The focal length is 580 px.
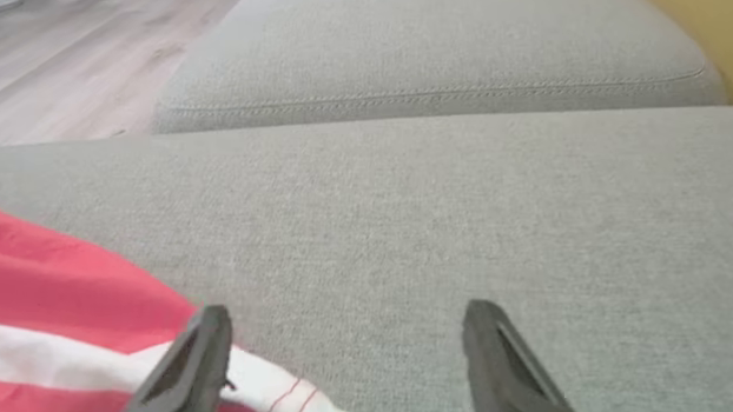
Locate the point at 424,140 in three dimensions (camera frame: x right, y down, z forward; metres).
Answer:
(0.032, -0.036, 0.336)

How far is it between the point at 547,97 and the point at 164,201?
1.173 ft

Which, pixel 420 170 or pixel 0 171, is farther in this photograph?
pixel 0 171

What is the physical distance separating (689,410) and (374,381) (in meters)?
0.09

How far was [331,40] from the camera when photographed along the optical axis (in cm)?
60.5

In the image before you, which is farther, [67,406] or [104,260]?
[104,260]

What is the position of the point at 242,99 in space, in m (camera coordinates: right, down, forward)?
(-0.116, -0.098, 0.551)

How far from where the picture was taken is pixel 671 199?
263 mm

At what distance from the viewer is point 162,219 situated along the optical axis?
0.27 meters

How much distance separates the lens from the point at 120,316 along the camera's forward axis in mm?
177

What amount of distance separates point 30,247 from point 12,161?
0.21 m

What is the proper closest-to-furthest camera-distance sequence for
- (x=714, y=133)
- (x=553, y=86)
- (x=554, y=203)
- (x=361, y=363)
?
(x=361, y=363)
(x=554, y=203)
(x=714, y=133)
(x=553, y=86)

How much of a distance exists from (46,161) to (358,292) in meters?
0.25

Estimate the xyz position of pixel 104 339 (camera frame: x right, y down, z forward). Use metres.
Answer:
(-0.081, 0.041, 0.172)

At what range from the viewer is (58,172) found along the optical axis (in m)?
0.34

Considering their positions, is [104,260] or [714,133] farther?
[714,133]

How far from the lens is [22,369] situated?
158mm

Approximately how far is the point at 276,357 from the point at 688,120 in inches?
10.95

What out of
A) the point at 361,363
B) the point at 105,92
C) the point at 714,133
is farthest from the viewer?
the point at 105,92

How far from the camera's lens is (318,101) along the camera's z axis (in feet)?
1.77

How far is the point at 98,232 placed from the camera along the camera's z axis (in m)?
0.27

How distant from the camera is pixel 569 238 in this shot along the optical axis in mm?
239

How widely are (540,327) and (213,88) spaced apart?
0.45m
